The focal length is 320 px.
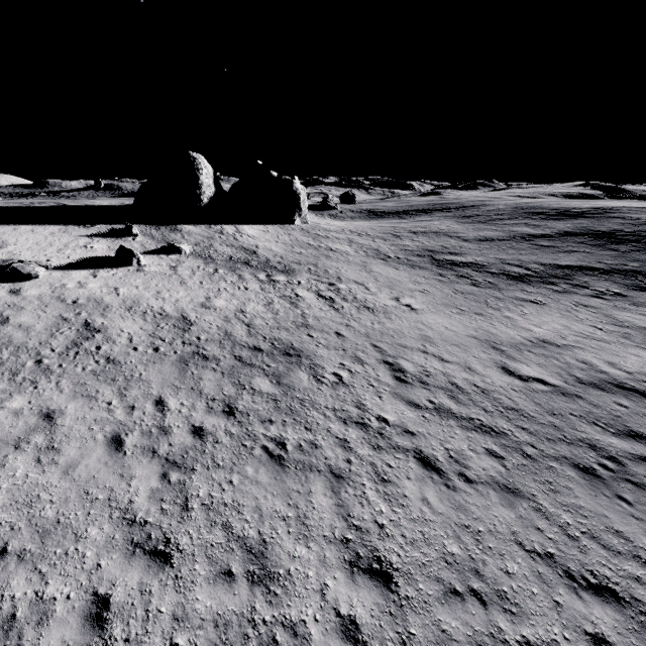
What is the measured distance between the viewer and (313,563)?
6.14m

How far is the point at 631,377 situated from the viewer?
12.7 m

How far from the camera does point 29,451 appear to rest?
785cm

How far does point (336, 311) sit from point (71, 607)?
14855 millimetres

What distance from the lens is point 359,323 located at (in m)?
16.9

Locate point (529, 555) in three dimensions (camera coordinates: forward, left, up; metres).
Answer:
(6.50, -4.15, -4.68)

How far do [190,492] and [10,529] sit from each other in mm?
3212

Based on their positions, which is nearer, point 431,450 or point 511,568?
point 511,568

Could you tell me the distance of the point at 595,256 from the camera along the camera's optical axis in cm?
2920

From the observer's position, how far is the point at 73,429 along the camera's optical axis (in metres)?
8.62

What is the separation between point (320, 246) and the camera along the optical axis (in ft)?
107

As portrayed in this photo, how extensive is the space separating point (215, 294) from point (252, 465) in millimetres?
12866

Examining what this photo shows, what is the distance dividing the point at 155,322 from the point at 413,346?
38.9 ft

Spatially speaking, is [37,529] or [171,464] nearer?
[37,529]

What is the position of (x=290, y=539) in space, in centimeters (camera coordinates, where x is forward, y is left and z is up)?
(653, 66, -438)

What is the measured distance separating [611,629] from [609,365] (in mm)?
11194

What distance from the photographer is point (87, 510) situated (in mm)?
6723

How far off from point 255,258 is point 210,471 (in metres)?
21.3

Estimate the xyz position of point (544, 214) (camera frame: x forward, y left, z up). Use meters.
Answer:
(50.00, -34.30, 16.80)

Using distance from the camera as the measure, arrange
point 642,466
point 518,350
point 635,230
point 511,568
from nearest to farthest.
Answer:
point 511,568 < point 642,466 < point 518,350 < point 635,230

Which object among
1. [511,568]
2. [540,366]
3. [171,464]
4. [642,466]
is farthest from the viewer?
[540,366]

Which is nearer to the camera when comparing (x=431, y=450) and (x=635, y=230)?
(x=431, y=450)

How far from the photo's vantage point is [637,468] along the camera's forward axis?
8.58 m
